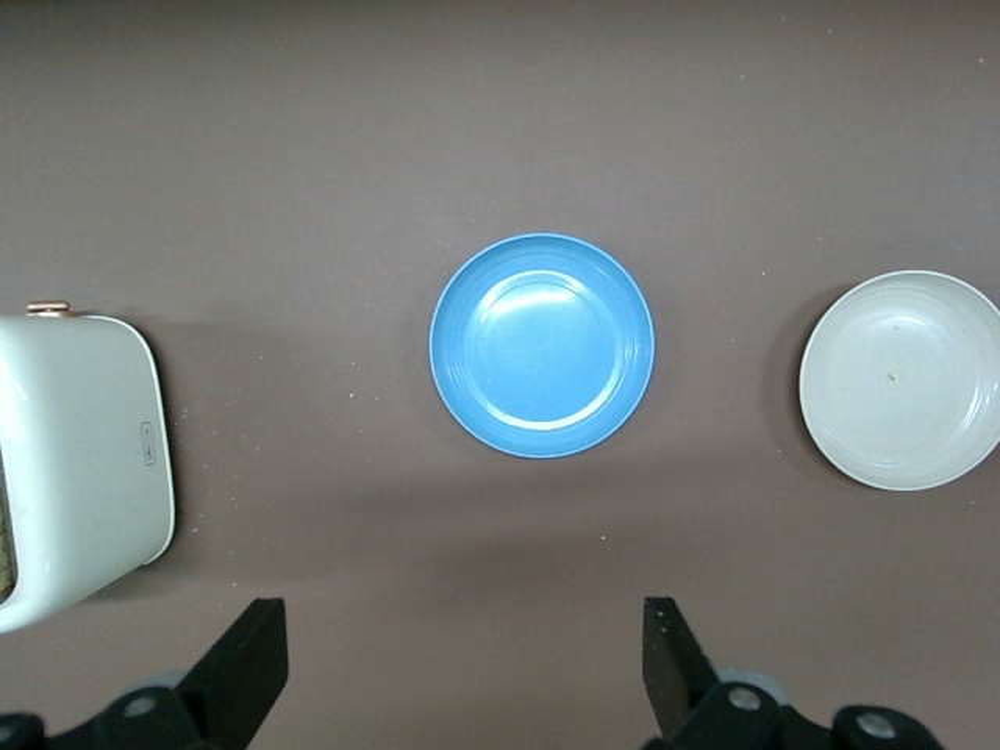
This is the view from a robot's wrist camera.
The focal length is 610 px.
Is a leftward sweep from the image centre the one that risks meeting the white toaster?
Yes

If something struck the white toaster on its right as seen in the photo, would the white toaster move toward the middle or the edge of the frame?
The edge

